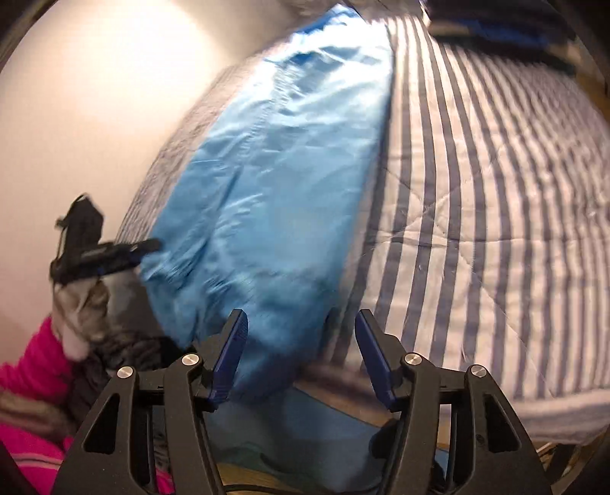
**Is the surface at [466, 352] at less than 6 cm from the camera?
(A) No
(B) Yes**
(A)

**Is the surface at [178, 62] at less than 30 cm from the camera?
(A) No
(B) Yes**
(A)

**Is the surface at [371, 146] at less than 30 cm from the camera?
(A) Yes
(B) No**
(A)

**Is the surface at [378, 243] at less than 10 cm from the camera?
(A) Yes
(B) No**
(B)

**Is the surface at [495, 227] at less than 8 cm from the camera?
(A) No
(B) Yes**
(A)

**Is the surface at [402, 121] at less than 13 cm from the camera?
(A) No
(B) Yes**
(A)

